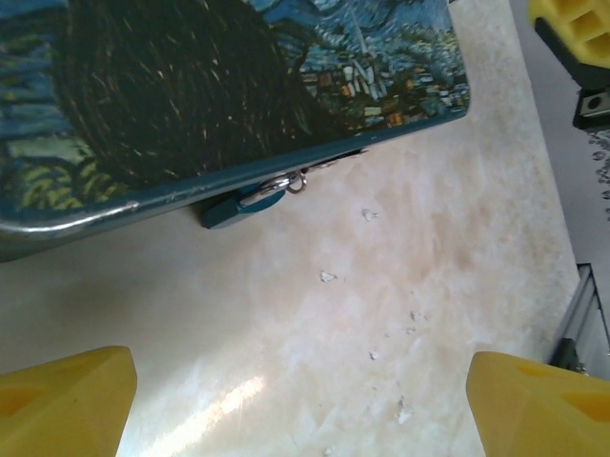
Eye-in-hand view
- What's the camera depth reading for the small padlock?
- Around 0.128 m
